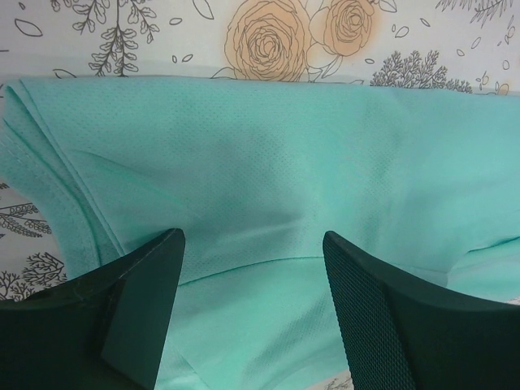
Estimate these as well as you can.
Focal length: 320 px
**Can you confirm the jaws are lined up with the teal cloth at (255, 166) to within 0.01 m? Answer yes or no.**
no

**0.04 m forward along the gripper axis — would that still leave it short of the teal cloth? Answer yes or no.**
no

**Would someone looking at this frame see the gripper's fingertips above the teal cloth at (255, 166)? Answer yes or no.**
no

